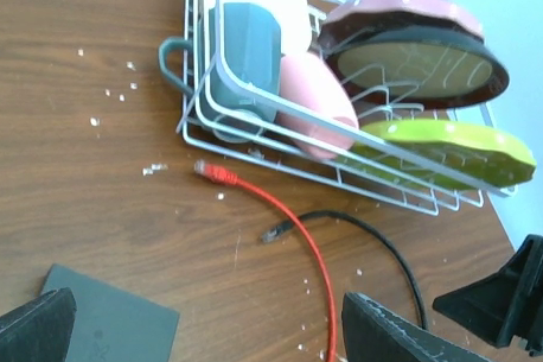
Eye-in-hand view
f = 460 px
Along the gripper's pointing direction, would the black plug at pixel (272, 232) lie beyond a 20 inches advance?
no
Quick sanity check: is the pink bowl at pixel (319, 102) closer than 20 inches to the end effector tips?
yes
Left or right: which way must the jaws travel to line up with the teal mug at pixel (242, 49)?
From what I can see, right.
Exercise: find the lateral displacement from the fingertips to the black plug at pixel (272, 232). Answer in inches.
2.0 inches to the right to line up with the black plug at pixel (272, 232).
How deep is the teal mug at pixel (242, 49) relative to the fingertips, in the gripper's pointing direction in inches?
About 11.8 inches, forward only.
